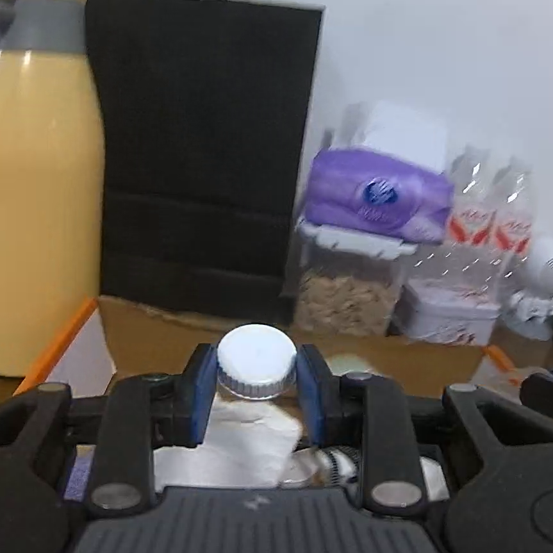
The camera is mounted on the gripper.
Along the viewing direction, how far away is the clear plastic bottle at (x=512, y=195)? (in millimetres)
Approximately 552mm.
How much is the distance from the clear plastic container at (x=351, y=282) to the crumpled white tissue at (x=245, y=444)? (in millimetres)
Roughly 259mm in a straight line.
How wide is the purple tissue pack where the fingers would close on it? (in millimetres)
Close to 77mm.
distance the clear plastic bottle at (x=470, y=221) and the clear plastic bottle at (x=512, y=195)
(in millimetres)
That's roughly 81mm.
